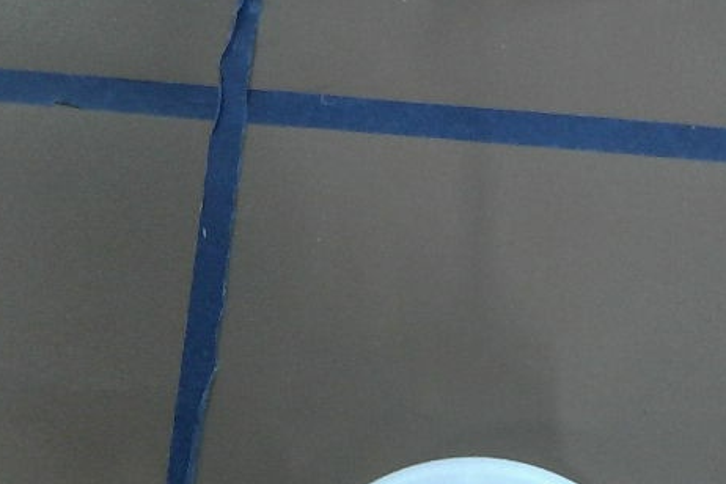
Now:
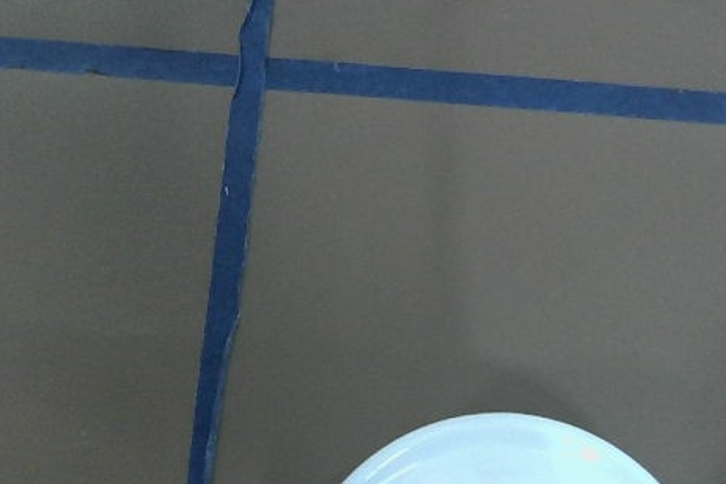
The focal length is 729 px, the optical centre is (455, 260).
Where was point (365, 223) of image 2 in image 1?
[353, 269]
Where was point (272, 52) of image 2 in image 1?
[255, 84]
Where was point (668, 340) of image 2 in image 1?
[681, 397]
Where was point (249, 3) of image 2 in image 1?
[230, 32]
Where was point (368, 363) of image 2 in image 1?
[355, 421]
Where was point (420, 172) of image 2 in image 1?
[412, 213]
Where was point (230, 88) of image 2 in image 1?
[209, 122]
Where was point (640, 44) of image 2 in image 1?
[649, 77]
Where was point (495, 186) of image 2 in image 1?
[493, 229]
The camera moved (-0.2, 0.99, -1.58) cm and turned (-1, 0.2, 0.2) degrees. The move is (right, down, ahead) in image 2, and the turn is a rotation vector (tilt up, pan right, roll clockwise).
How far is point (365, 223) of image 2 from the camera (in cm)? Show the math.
In image 1: (353, 269)
Lens distortion: small
Corrected for the turn = (353, 269) rotated by (1, -0.2, -0.2) degrees = (350, 257)
Disparity in y = 257 - 223 = 34 px
Pixels from centre = 257 - 260 = -3 px
Depth = (focal length * move down - pixels from centre * move ahead) / disparity = (729 * 0.99 - (-3) * (-1.58)) / 34 = (721.71 - 4.74) / 34 = 716.97 / 34 = 21.1 cm
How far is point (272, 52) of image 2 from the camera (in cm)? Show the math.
In image 1: (255, 84)
Lens distortion: small
Corrected for the turn = (255, 84) rotated by (1, -0.2, -0.2) degrees = (251, 71)
Disparity in x = 251 - 272 = -21 px
Pixels from centre = 251 - 455 = -204 px
Depth = (focal length * move right - pixels from centre * move ahead) / disparity = (729 * (-0.2) - (-204) * (-1.58)) / (-21) = (-145.8 - 322.32) / (-21) = -468.12 / (-21) = 22.3 cm
